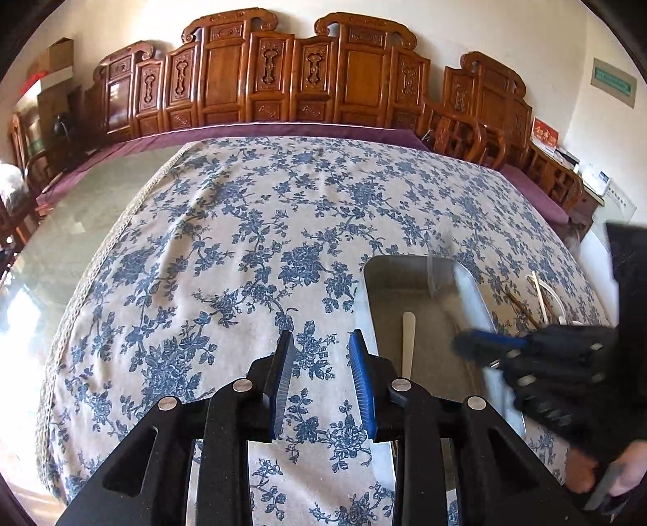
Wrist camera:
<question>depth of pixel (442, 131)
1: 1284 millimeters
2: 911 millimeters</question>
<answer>2</answer>
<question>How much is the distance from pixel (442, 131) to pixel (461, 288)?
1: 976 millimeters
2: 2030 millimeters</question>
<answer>1</answer>
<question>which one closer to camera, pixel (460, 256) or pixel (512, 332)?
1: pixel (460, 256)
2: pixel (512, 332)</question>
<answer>2</answer>
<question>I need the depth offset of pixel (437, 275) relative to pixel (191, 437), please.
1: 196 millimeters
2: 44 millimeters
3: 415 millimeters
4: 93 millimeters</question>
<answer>1</answer>
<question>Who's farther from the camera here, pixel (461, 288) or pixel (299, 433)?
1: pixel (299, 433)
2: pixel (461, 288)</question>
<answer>2</answer>
